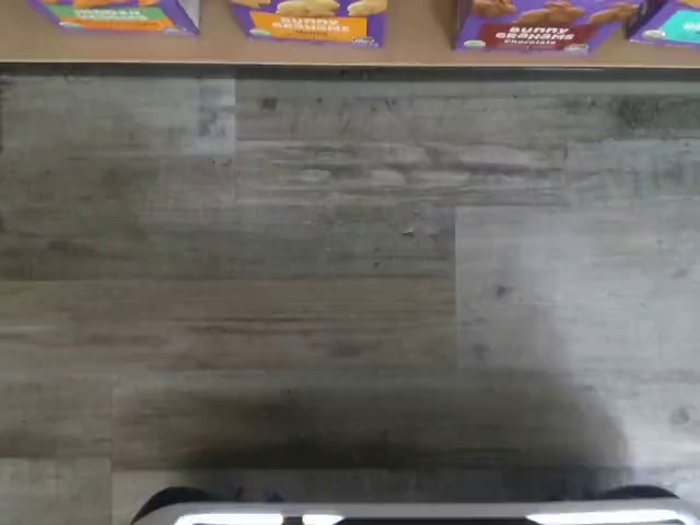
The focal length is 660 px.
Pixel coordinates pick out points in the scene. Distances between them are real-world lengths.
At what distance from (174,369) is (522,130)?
476mm

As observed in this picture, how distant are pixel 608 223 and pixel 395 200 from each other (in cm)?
24.2

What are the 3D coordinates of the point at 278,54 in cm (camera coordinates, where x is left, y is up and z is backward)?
(8.3, 22.5, -67.7)

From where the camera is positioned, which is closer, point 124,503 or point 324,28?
point 324,28

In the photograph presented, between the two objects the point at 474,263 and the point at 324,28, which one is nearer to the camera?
the point at 324,28

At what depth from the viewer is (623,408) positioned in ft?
2.458

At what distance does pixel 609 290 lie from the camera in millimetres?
748

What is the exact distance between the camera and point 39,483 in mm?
745

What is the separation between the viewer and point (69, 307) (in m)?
0.744

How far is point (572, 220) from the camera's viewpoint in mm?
748

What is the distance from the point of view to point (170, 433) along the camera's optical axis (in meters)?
0.745

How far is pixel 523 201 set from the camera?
0.747 meters

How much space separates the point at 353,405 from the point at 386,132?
311mm

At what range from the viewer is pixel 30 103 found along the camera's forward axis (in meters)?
0.743

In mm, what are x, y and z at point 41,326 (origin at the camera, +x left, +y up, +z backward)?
(357, -58, -744)

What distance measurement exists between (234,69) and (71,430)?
444 millimetres

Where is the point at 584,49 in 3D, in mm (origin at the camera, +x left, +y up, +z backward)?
(-222, 221, -655)

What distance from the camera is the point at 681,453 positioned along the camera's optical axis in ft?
2.460

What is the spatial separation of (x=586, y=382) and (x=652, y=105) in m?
0.320

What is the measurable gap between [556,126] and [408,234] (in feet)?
0.676

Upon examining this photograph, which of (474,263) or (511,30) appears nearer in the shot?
(511,30)
